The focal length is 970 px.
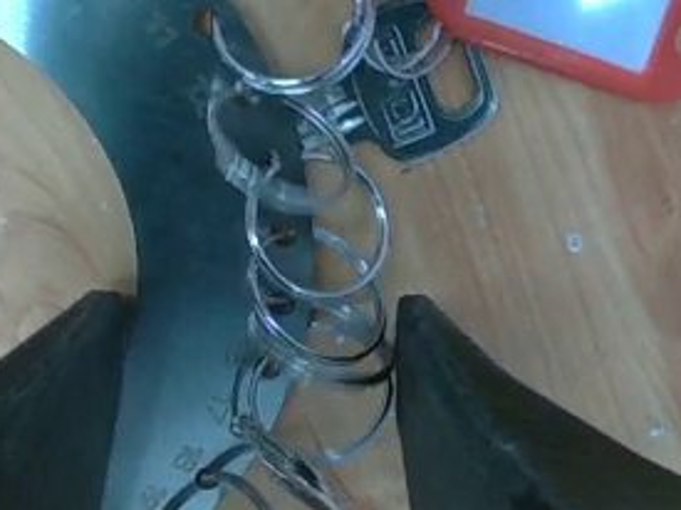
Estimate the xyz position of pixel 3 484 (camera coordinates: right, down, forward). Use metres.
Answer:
(-0.033, 0.022, 0.094)

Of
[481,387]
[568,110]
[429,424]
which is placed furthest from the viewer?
[568,110]

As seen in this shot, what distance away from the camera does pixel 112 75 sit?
0.449 feet

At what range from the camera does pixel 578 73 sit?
0.473ft

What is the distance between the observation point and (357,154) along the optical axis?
147 mm

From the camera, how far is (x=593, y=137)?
0.497 ft

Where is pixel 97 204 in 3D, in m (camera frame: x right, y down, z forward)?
(-0.037, -0.008, 0.146)

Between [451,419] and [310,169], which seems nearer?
[451,419]

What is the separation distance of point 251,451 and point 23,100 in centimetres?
6.8

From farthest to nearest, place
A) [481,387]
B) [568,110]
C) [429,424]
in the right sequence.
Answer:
1. [568,110]
2. [429,424]
3. [481,387]

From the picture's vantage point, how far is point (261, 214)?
0.481 ft

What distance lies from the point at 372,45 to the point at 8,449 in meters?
0.078

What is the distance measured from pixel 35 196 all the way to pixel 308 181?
4.1 cm

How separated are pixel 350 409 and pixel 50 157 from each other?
0.064m

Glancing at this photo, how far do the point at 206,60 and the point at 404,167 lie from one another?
0.114 feet

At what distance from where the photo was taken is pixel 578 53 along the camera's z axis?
0.142m

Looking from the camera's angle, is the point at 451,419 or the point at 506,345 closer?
the point at 451,419

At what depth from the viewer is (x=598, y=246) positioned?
158mm

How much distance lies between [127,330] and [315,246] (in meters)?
0.032

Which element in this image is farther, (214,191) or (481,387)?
(214,191)

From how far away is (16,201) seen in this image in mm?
144

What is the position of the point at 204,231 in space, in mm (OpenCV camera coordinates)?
(-21, -4, 147)

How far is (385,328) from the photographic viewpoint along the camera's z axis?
158 mm
